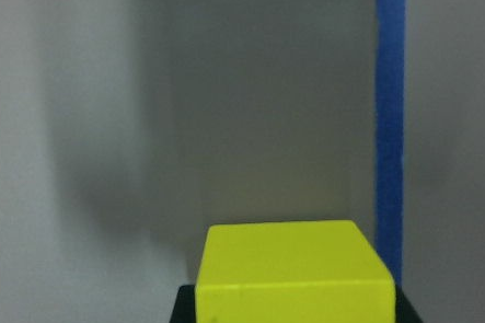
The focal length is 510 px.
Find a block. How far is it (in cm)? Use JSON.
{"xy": [296, 297], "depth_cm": 12.4}
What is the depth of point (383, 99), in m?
0.173
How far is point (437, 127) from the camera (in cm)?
17.5
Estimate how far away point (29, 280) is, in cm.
17.7
